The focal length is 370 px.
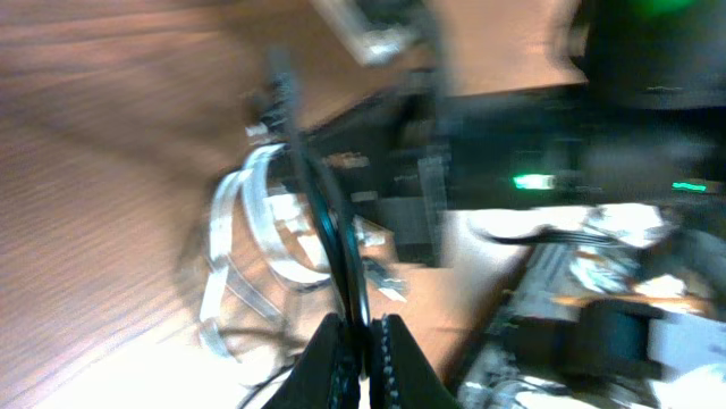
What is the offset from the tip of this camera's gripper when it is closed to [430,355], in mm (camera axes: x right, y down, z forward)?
(66, 118, 277)

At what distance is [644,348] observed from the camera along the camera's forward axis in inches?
11.52

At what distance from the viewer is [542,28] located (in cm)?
65.8

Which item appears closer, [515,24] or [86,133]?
[86,133]

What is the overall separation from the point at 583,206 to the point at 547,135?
0.039 meters

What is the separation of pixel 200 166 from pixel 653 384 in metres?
0.385

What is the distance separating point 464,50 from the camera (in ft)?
1.643

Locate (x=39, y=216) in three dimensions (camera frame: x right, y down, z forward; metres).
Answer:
(-0.192, 0.007, 0.215)

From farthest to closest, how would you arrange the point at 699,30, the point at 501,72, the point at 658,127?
1. the point at 501,72
2. the point at 658,127
3. the point at 699,30

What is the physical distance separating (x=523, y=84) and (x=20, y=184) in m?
0.609

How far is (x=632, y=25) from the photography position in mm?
112

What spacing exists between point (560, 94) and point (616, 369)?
0.258 m

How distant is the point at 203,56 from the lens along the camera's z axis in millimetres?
288

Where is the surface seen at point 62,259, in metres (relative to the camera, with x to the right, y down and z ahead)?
(-0.181, 0.033, 0.218)

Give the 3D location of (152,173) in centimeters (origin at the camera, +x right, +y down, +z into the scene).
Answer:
(-14.8, -2.2, 25.4)

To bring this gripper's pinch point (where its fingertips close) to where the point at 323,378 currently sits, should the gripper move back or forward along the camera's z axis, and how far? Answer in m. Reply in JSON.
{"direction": "back", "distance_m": 0.032}

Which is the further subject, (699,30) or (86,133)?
(86,133)

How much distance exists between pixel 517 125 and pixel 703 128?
6.4cm

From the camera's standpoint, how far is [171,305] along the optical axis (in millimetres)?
247

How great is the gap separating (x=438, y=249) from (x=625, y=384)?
259 millimetres

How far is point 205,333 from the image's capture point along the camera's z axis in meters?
0.257

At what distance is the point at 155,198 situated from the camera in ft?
0.828

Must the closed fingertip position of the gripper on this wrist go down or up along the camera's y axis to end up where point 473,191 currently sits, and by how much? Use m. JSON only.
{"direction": "up", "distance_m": 0.040}

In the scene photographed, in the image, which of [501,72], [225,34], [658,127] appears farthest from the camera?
[501,72]

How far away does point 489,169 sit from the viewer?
0.161 metres

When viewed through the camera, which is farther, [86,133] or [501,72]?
[501,72]

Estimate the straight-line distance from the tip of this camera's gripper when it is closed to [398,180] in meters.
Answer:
0.087
